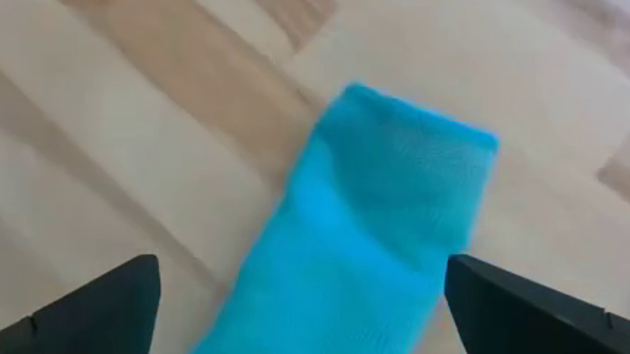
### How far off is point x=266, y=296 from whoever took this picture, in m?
0.185

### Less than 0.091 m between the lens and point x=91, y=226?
no

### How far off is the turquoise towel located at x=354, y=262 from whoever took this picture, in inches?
7.5

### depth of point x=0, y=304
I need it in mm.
211

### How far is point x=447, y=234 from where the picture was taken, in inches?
7.5

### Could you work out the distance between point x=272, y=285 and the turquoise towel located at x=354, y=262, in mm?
34

